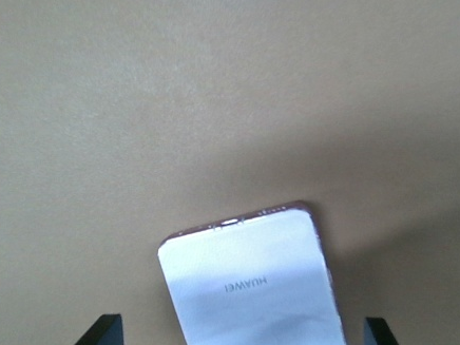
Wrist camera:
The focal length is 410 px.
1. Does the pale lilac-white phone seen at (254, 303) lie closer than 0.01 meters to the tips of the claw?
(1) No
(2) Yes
(1)
